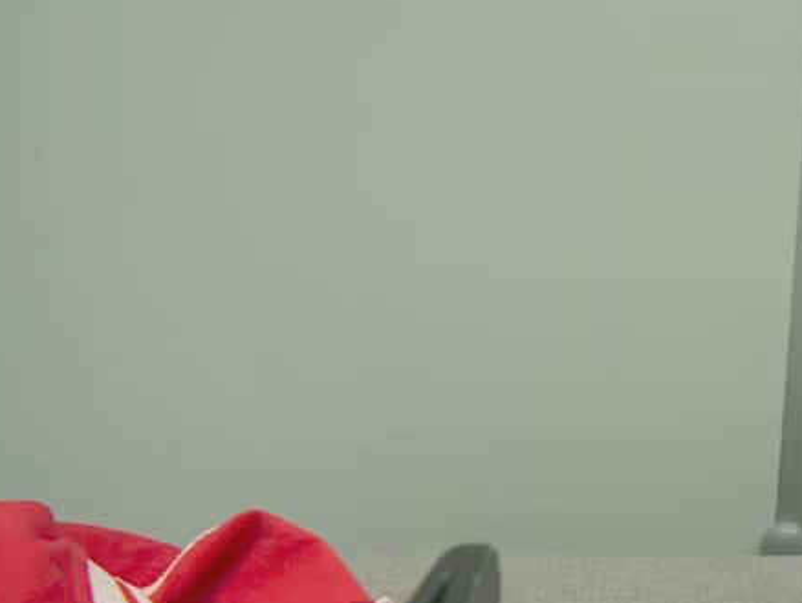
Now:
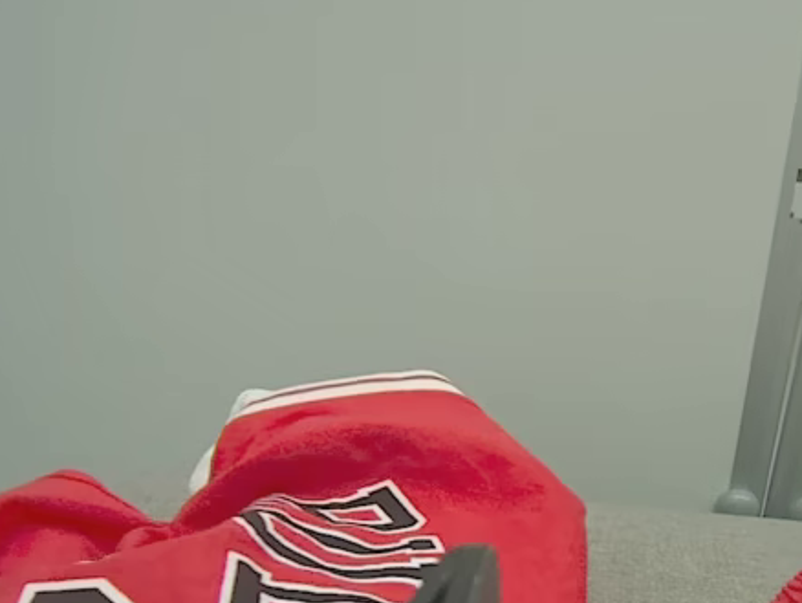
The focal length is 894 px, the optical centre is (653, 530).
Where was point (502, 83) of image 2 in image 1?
[513, 149]
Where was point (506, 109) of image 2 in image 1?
[518, 173]
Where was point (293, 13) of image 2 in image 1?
[308, 105]
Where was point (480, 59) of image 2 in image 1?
[489, 128]
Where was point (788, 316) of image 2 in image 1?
out of view
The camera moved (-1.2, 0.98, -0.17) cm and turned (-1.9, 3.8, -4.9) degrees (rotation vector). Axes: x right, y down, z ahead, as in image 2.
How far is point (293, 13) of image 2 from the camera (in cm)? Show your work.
In image 1: (308, 105)
Lens distortion: too large to triangulate
Estimated depth: about 61.5 cm
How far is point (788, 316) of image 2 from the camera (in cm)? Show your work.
In image 1: out of view, so can't triangulate
Estimated depth: about 71.7 cm
